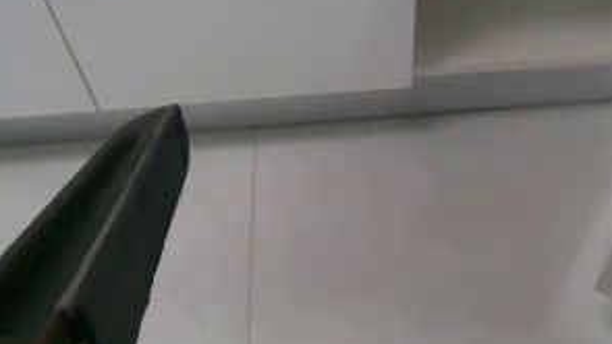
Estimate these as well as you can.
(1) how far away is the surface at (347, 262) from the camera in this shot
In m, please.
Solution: 0.808
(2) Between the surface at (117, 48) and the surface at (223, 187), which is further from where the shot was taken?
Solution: surface at (223, 187)
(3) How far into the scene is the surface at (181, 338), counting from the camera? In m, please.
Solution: 0.767
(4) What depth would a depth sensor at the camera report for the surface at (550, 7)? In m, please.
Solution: 0.872
